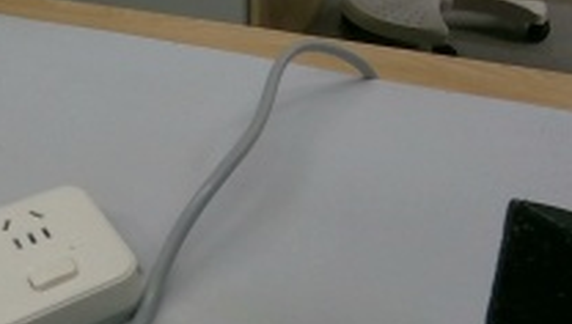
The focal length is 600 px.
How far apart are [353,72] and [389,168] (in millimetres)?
117

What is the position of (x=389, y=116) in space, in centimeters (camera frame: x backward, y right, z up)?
(-37.9, 6.0, 2.7)

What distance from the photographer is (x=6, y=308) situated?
201mm

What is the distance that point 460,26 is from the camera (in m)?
1.91

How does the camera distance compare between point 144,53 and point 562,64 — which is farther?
point 562,64

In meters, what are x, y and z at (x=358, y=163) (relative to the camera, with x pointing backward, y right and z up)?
(-0.336, 0.037, -0.001)

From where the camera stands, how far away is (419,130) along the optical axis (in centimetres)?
36.7

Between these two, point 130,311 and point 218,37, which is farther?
point 218,37

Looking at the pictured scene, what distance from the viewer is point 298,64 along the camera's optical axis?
1.450 feet

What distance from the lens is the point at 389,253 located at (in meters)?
0.28

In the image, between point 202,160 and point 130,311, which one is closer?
point 130,311

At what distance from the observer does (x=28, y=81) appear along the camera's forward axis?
15.85 inches

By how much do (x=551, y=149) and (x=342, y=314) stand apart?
0.574 ft

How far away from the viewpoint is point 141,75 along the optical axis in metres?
0.41

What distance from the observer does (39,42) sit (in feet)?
1.49

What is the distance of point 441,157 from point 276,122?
0.09m

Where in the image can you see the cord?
(207, 193)

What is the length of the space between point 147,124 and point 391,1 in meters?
1.60
